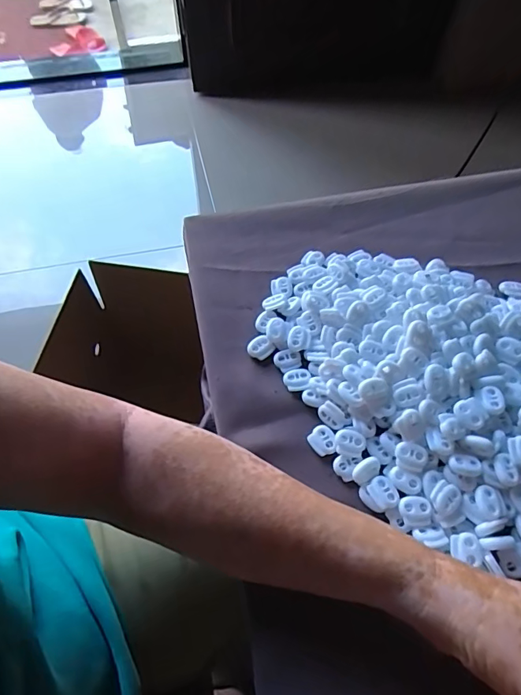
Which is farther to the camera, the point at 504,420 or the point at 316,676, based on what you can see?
the point at 504,420

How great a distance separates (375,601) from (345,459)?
0.10 metres

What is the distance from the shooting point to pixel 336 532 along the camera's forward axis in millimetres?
255

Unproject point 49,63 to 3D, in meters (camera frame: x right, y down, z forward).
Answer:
(-0.850, -1.146, 1.837)

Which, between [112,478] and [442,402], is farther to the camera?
[442,402]

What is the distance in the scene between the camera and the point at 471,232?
0.45m

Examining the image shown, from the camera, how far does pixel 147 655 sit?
38.1cm

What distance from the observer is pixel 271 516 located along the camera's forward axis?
10.29 inches

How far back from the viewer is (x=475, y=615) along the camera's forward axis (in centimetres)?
22.4

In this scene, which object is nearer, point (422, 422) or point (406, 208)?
point (422, 422)

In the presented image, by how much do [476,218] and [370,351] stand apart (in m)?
0.21

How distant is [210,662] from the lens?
40.7 cm

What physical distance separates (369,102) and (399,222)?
4.767ft

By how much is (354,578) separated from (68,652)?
0.679 ft

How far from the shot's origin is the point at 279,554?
0.26 m

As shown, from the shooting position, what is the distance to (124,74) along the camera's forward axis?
1.68 metres

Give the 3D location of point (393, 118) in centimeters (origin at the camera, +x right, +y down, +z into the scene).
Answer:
(50.6, -87.5, 173.9)

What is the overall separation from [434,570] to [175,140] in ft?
8.08

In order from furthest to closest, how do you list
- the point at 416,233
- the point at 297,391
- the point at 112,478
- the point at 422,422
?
the point at 416,233, the point at 297,391, the point at 422,422, the point at 112,478

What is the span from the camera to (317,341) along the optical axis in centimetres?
37.1

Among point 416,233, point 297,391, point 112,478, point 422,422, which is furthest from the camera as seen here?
point 416,233

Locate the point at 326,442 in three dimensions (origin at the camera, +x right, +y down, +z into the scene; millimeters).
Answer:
(48, 70, 336)
